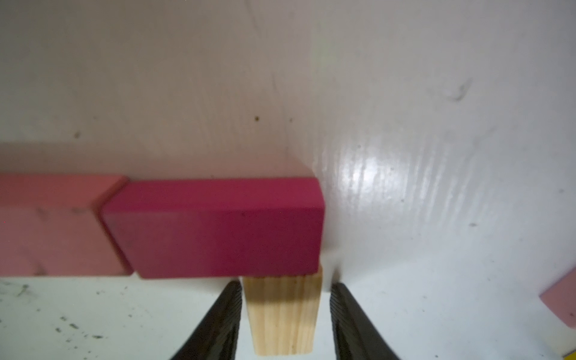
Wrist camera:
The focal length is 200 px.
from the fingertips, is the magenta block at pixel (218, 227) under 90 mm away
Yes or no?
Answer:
yes
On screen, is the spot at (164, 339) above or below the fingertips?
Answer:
below
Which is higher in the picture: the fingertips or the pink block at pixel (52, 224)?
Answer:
the pink block at pixel (52, 224)
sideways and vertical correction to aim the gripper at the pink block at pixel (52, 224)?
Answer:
left by 62 mm; up by 54 mm
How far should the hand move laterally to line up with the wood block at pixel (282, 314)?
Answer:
left by 2 mm
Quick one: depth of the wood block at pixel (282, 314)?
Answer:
81 mm
